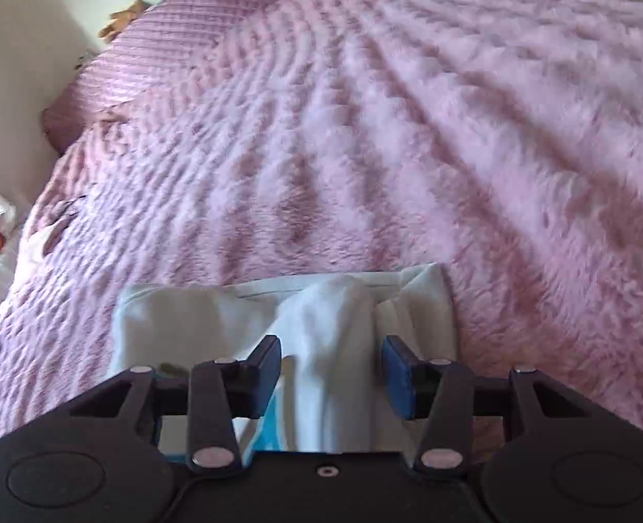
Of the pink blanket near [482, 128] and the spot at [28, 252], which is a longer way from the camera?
My answer is the spot at [28, 252].
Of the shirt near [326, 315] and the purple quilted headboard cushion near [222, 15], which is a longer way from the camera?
My answer is the purple quilted headboard cushion.
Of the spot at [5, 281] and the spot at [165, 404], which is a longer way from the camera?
My answer is the spot at [5, 281].
